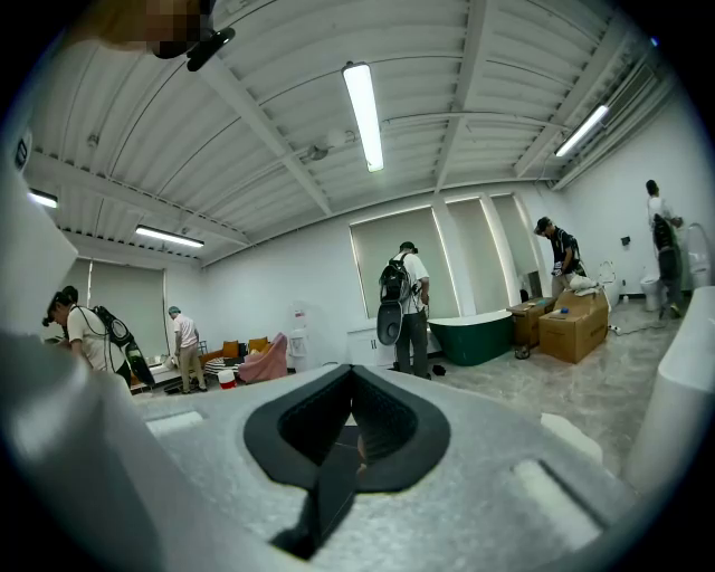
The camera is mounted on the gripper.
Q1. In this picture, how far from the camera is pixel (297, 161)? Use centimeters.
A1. 171.3

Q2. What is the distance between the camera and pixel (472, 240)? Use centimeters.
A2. 267.8

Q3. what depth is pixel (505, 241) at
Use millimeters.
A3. 2447

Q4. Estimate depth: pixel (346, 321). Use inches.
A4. 113.9

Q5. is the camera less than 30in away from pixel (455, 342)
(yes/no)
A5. No.

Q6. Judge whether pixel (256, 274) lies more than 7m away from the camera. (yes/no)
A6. No.

